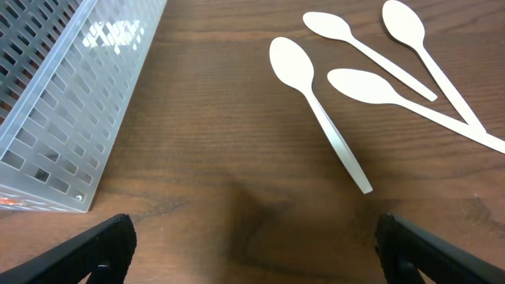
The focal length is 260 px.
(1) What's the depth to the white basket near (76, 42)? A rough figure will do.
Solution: 176 millimetres
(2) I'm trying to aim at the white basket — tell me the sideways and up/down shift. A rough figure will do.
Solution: Left by 122 millimetres and up by 60 millimetres
